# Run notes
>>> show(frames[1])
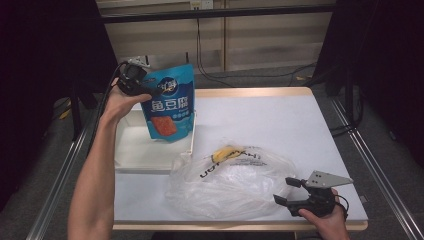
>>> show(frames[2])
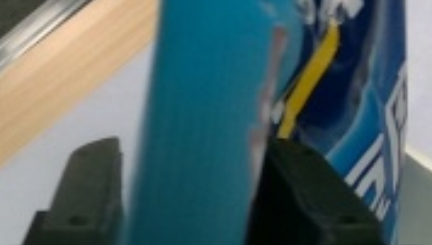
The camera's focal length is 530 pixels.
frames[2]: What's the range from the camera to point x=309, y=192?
approx. 8.7 cm
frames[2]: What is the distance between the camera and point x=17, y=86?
approx. 37.5 cm
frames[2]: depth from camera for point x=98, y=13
approx. 41.0 cm
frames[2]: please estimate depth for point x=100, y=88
approx. 35.3 cm
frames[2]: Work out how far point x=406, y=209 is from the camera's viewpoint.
approx. 25.9 cm
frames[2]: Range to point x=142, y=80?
approx. 35.7 cm
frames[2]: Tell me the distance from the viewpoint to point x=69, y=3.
approx. 126.4 cm
